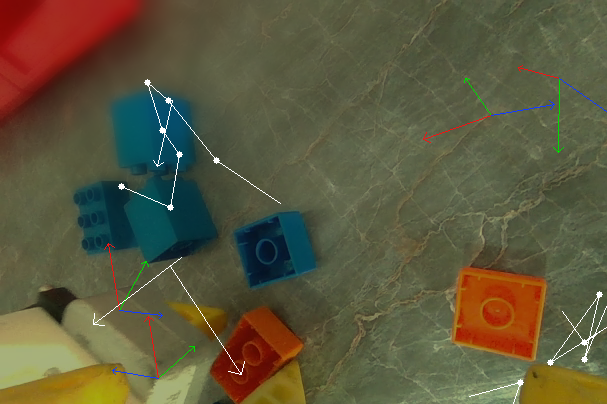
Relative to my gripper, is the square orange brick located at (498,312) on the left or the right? right
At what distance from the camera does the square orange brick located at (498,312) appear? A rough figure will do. 6 inches
